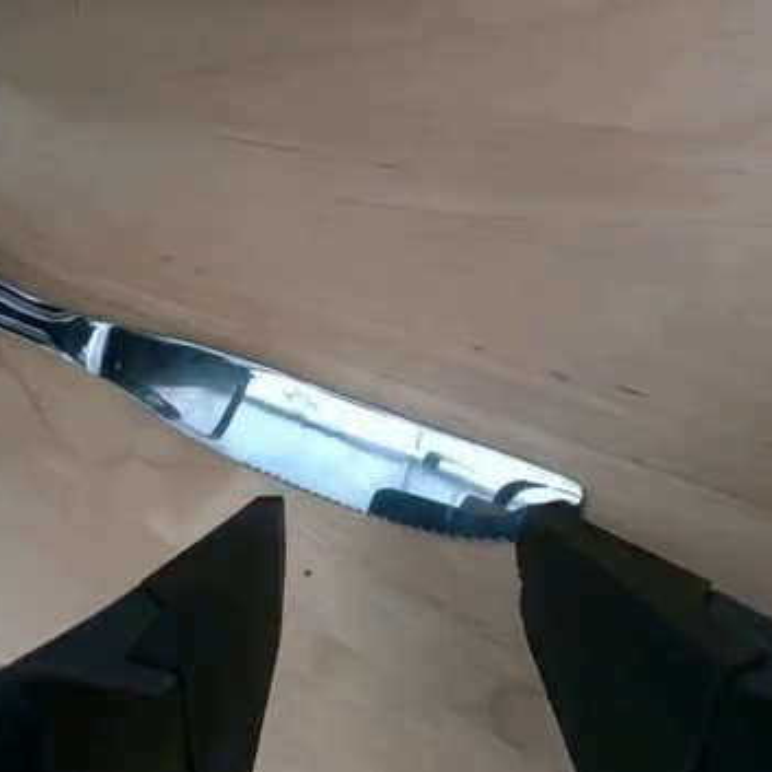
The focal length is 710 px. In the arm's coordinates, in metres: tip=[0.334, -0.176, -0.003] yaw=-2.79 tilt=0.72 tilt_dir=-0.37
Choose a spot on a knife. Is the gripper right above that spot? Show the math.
Knife: at (410, 473)
Where the gripper would land: (422, 514)
Offset right in the image ≈ -0.002 m
Offset up in the image ≈ 0.007 m
Image right, in the arm's axes = (cos(yaw), sin(yaw)) = (cos(-2.79), sin(-2.79)) = (-0.939, -0.344)
Image up, in the arm's axes = (-sin(yaw), cos(yaw)) = (0.344, -0.939)
Move = offset right * image right + offset up * image up = -0.002 * (-0.939, -0.344) + 0.007 * (0.344, -0.939) = (0.004, -0.006) m
New position = tip + move = (0.334, -0.176) + (0.004, -0.006) = (0.338, -0.182) m
Length of the move = sqrt(0.004^2 + (-0.006)^2) = 0.007 m
Lined up (within 0.02 m)? 0.007 < 0.02, so yes
